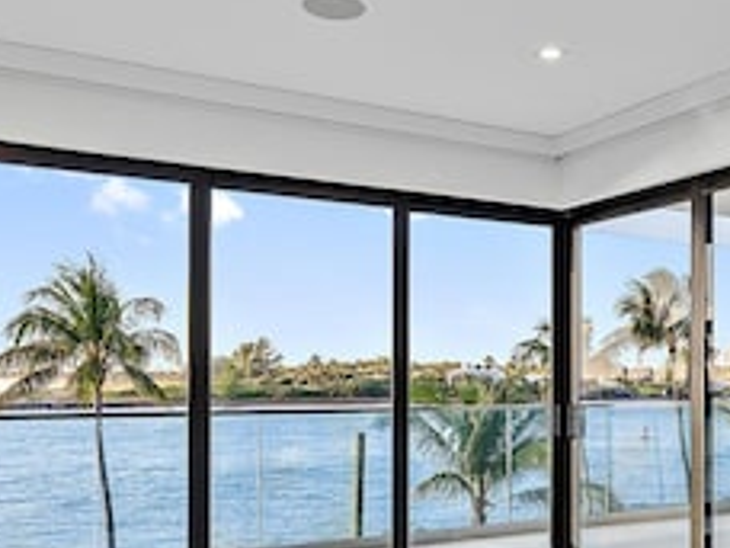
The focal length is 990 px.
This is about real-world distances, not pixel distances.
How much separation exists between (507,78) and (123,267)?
2116mm

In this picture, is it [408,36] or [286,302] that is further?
[286,302]

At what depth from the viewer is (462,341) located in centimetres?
601

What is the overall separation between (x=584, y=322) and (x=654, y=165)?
1.18 meters

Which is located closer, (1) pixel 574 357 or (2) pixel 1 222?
(2) pixel 1 222

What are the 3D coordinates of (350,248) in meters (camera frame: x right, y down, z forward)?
(-0.05, -0.13, 5.75)

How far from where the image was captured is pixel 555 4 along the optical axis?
13.2 ft

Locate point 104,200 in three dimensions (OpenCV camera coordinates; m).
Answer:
(-1.24, -0.33, 5.21)

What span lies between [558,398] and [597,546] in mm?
958

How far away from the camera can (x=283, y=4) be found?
418 centimetres

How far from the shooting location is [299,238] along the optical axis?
563cm

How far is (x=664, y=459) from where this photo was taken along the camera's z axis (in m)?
5.45

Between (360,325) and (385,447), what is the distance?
0.72m

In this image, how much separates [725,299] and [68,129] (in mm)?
3353

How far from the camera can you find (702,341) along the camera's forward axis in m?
5.13

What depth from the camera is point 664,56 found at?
4.53 metres

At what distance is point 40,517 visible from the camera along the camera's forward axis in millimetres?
5050

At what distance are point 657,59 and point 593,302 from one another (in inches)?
74.4

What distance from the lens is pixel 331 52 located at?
4.71 metres

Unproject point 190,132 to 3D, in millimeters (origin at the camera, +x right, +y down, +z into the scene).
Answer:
(-834, -678, 5281)

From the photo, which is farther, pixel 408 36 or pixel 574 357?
pixel 574 357
